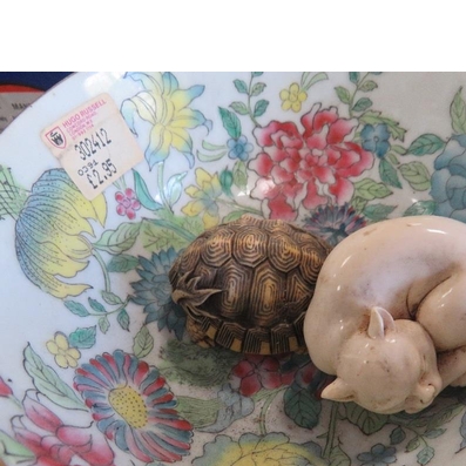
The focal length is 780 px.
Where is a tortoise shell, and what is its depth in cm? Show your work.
Position in the image: (249, 284)
Edge pixels: (184, 309), (330, 249)
Span in the image = sqrt((330 - 184)^2 + (309 - 249)^2) = 158 px
True span ≈ 4.8 cm
Distance = focal length * true span / span in the image = 780 * 4.8 / 158 = 23.7 cm
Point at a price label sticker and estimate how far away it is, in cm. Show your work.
Position in the image: (93, 144)
Edge pixels: (75, 108), (112, 183)
Span in the image = sqrt((112 - 75)^2 + (183 - 108)^2) = 84 px
True span ≈ 2.8 cm
Distance = focal length * true span / span in the image = 780 * 2.8 / 84 = 26.0 cm
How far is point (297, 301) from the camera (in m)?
0.239
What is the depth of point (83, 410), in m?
0.218
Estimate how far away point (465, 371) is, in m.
0.218
